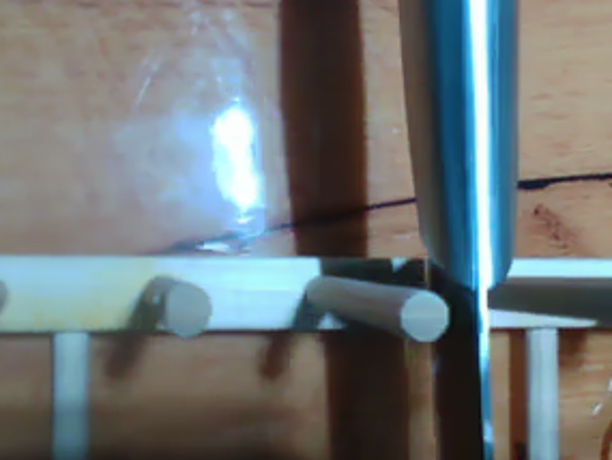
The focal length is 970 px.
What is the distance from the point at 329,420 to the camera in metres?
0.274

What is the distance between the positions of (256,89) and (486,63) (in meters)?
0.111

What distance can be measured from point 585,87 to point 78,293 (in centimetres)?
16.0

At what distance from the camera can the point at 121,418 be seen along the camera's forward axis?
26.4cm

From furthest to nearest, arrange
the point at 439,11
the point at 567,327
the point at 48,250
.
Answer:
the point at 567,327, the point at 48,250, the point at 439,11

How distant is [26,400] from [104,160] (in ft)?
0.224

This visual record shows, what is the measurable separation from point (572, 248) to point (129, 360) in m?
0.134

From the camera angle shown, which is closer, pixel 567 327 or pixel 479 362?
pixel 479 362

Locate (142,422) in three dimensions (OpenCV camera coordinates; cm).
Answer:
(-4.5, 5.3, 26.5)

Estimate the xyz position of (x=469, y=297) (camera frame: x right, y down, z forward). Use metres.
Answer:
(0.030, 0.012, 0.179)

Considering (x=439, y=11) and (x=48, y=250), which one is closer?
(x=439, y=11)

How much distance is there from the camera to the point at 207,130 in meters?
0.272

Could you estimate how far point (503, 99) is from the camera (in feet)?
0.581

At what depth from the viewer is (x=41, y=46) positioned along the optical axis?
26.5cm

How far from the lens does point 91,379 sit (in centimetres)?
26.3

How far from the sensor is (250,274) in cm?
26.0

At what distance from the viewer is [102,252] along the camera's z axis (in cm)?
26.5

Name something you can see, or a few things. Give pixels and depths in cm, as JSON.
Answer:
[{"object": "steel knife blade", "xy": [454, 102], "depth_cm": 17.6}]
